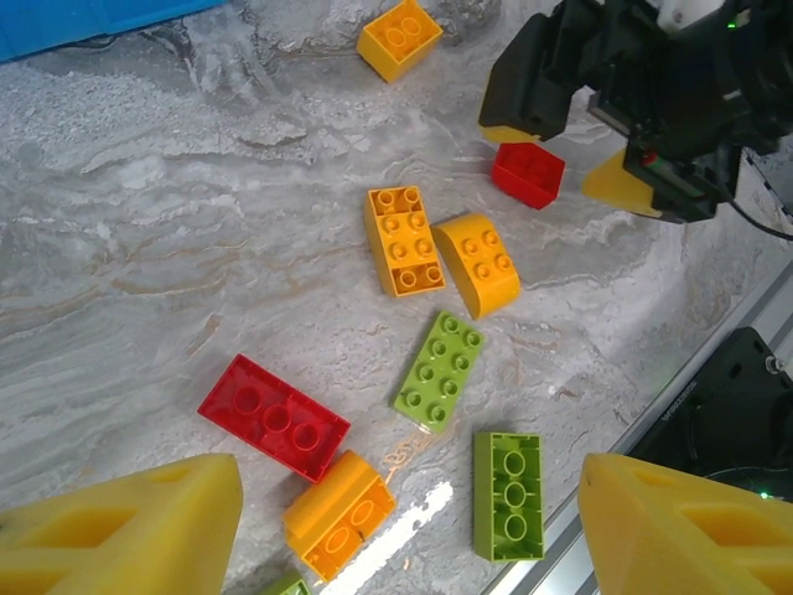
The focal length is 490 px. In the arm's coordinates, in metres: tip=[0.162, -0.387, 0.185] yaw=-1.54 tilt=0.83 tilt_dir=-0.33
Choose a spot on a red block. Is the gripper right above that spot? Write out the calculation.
Red block: pixel (254, 405)
Where the gripper would land: (294, 466)
Error right in the picture ≈ -0.020 m
Error up in the picture ≈ 0.027 m
Picture right, in the arm's axes = (cos(yaw), sin(yaw)) = (cos(-1.54), sin(-1.54)) = (0.031, -1.000)
Picture up, in the arm's axes = (-sin(yaw), cos(yaw)) = (1.000, 0.031)
Move = error right × picture right + error up × picture up = -0.020 × (0.031, -1.000) + 0.027 × (1.000, 0.031) = (0.026, 0.021) m
Goal = tip + move = (0.162, -0.387) + (0.026, 0.021) = (0.188, -0.366) m
Length of the move = √(0.026² + 0.021²) = 0.033 m
Lined up (within 0.02 m)? 0.033 ≥ 0.02, so no
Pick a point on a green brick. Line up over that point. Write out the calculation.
Green brick: pixel (508, 496)
Where the gripper would land: (294, 466)
Error right in the picture ≈ 0.117 m
Error up in the picture ≈ -0.017 m
Picture right, in the arm's axes = (cos(yaw), sin(yaw)) = (cos(-1.54), sin(-1.54)) = (0.031, -1.000)
Picture up, in the arm's axes = (-sin(yaw), cos(yaw)) = (1.000, 0.031)
Move = error right × picture right + error up × picture up = 0.117 × (0.031, -1.000) + (-0.017) × (1.000, 0.031) = (-0.013, -0.118) m
Goal = tip + move = (0.162, -0.387) + (-0.013, -0.118) = (0.149, -0.505) m
Length of the move = √((-0.013)² + (-0.118)²) = 0.119 m
Lined up already (within 0.02 m)? 0.119 ≥ 0.02, so no
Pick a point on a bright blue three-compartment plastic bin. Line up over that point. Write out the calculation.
Bright blue three-compartment plastic bin: pixel (34, 25)
Where the gripper would land: (294, 466)
Error right in the picture ≈ -0.131 m
Error up in the picture ≈ 0.187 m
Picture right, in the arm's axes = (cos(yaw), sin(yaw)) = (cos(-1.54), sin(-1.54)) = (0.031, -1.000)
Picture up, in the arm's axes = (-sin(yaw), cos(yaw)) = (1.000, 0.031)
Move = error right × picture right + error up × picture up = -0.131 × (0.031, -1.000) + 0.187 × (1.000, 0.031) = (0.183, 0.137) m
Goal = tip + move = (0.162, -0.387) + (0.183, 0.137) = (0.345, -0.250) m
Length of the move = √(0.183² + 0.137²) = 0.229 m
Lined up already (within 0.02 m)? 0.229 ≥ 0.02, so no
